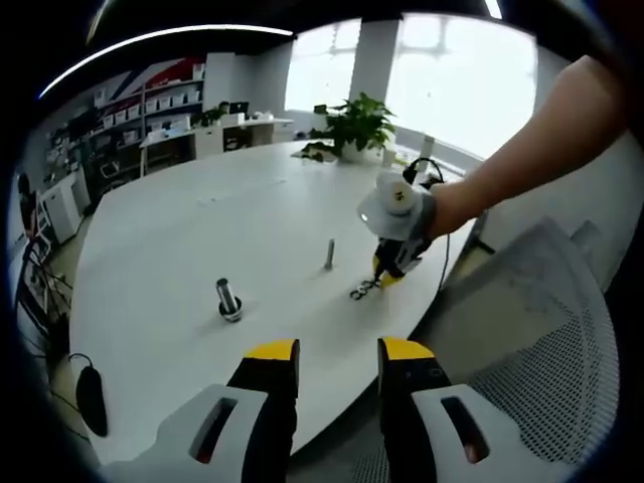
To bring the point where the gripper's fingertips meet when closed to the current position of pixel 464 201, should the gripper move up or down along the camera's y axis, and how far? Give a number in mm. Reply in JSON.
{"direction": "up", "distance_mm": 102}

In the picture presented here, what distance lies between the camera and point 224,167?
78.0cm

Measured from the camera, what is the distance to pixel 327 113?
35.38 inches

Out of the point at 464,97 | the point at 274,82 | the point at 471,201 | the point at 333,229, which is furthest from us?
the point at 274,82

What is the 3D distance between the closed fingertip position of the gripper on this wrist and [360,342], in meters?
0.170

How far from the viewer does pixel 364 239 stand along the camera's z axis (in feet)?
1.529

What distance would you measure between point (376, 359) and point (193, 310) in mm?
275

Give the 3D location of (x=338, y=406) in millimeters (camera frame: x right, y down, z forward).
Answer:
(3, 185, 193)

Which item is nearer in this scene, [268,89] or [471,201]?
[471,201]

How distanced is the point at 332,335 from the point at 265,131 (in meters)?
3.485

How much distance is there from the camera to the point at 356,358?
247 millimetres

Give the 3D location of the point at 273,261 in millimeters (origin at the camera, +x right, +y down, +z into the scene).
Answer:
(-115, 30, 375)

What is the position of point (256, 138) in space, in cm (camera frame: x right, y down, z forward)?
(-135.8, -179.9, 310.4)

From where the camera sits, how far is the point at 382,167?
1.009 m

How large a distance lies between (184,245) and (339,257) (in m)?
0.331

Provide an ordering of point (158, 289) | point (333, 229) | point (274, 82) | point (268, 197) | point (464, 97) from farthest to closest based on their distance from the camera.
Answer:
1. point (274, 82)
2. point (464, 97)
3. point (268, 197)
4. point (333, 229)
5. point (158, 289)

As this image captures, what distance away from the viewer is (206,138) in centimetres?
218.5

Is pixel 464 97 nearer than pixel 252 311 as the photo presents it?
No

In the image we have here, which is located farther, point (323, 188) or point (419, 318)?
point (323, 188)

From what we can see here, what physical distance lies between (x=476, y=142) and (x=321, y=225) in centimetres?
221.0

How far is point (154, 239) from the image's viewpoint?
1.194 ft

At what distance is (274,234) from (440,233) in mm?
325

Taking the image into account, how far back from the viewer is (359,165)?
3.172ft

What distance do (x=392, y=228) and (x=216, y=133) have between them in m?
2.999

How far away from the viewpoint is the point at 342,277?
1.198 ft

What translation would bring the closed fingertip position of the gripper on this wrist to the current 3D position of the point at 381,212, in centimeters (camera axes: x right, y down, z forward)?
(5.1, -8.4, 9.7)

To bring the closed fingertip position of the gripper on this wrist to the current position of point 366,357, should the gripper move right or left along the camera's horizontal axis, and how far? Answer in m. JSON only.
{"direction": "right", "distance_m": 0.042}
